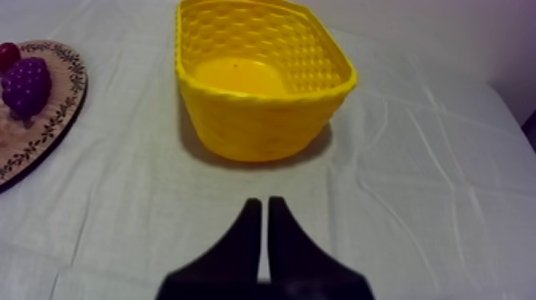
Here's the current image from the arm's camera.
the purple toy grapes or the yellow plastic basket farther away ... The yellow plastic basket.
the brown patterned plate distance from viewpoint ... 0.257 metres.
